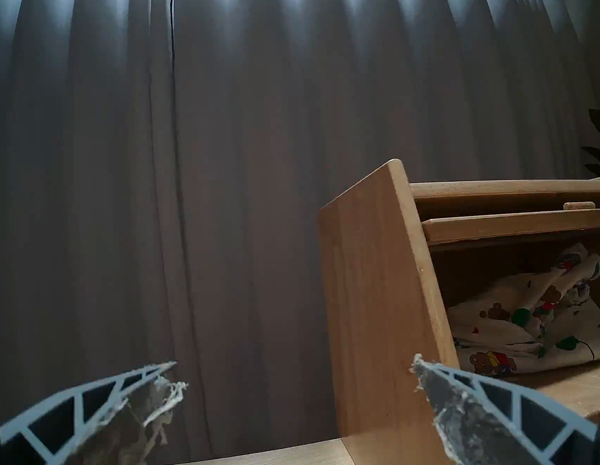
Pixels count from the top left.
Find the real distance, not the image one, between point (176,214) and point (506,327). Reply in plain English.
I get 37.0 in.
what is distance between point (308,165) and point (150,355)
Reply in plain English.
About 30.9 in.
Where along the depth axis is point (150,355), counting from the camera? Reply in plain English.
Roughly 38.5 in.
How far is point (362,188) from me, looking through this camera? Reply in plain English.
Close to 13.8 in.
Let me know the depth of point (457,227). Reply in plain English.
10.4 in from the camera.
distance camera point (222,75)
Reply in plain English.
I'd say 45.1 in.
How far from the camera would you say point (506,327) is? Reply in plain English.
Point (506,327) sits about 14.1 in away.
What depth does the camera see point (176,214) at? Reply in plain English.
About 41.3 in.
